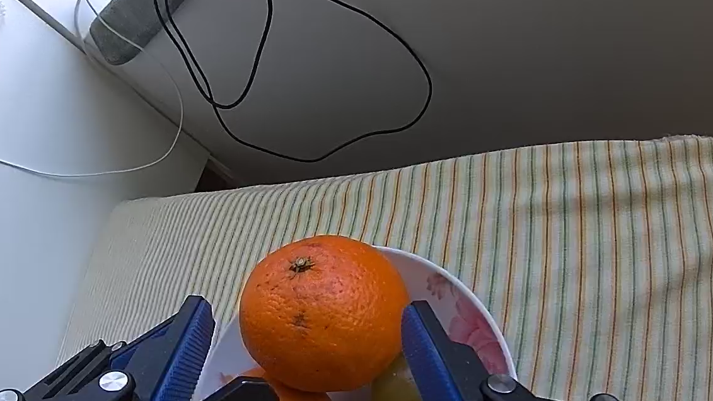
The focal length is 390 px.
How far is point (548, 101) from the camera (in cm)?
36.0
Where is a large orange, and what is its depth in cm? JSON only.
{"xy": [323, 302], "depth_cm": 13.9}
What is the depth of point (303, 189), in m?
0.301
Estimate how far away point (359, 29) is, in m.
0.365
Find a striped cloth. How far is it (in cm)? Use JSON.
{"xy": [599, 311], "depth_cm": 13.4}
